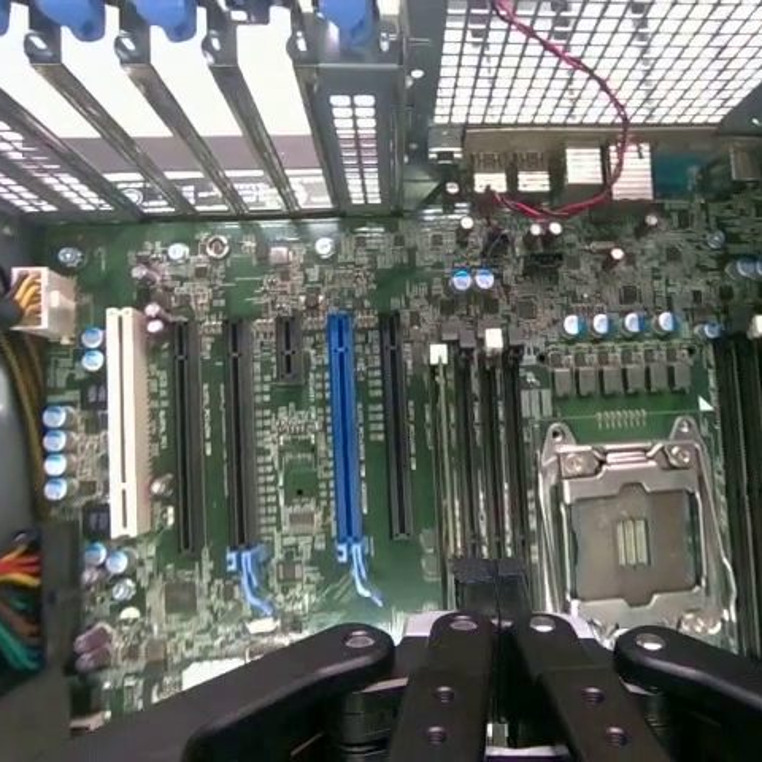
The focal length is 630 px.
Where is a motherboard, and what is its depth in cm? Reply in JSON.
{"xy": [313, 411], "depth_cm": 25.4}
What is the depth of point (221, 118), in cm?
18.0
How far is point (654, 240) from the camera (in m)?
0.28
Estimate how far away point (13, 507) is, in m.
0.23
